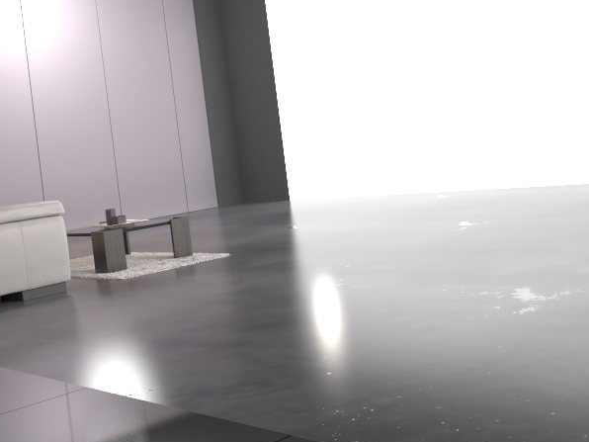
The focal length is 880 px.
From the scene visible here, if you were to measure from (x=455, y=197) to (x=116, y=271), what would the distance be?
402 cm

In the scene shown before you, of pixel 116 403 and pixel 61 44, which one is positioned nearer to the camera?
pixel 116 403

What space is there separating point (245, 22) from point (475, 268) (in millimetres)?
7575

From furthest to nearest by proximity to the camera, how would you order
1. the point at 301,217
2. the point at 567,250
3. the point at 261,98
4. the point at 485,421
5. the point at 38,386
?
the point at 261,98, the point at 301,217, the point at 567,250, the point at 485,421, the point at 38,386

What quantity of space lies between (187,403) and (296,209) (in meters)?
6.94

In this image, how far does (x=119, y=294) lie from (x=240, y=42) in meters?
7.11

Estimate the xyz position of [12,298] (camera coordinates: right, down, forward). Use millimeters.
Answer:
(-1612, 444, 4948)

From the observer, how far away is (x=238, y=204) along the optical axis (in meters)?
11.5

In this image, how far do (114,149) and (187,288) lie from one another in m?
5.89

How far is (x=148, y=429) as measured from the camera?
1.30 meters

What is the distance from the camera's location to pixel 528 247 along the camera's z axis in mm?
4763

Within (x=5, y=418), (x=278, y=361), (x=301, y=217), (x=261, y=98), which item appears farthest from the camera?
(x=261, y=98)

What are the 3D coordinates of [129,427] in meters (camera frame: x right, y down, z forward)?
(-0.24, 0.31, 1.32)

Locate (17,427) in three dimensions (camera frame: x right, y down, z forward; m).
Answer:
(-0.43, 0.32, 1.37)

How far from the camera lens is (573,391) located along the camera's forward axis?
2282mm

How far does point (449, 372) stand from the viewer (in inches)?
101

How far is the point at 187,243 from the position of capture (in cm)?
602

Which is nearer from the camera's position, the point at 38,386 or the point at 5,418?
the point at 5,418

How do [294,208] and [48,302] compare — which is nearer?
[48,302]

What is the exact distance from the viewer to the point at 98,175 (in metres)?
10.1

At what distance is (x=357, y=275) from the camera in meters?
4.47

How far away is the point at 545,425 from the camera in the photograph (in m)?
2.06

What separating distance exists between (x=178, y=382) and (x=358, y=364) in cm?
56
